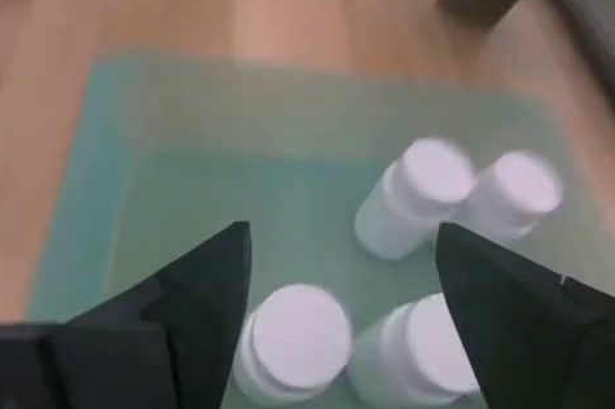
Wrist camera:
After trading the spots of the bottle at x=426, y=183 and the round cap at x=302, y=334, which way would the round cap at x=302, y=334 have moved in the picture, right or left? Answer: right
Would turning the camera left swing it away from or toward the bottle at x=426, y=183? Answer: away from
